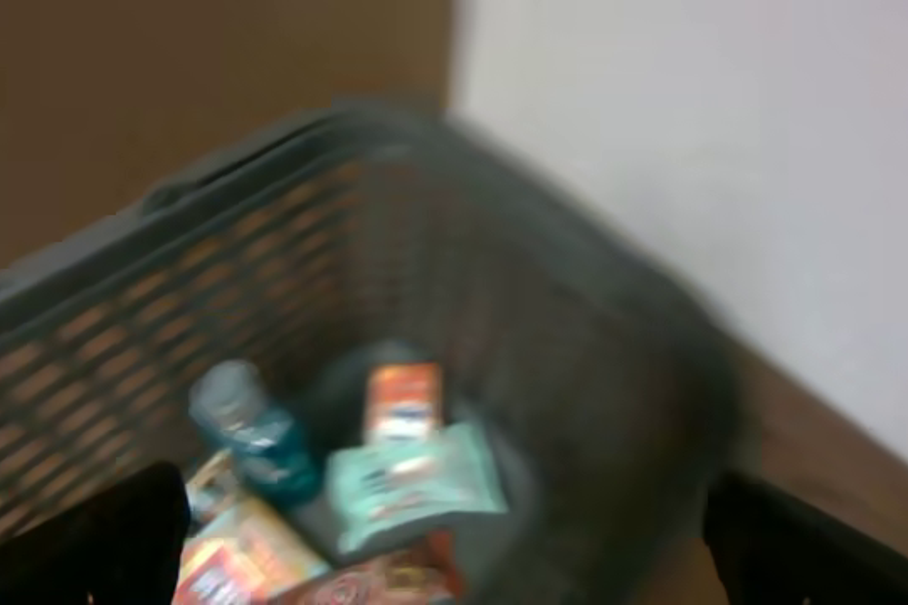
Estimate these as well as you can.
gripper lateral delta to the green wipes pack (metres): 0.028 left
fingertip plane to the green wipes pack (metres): 0.253
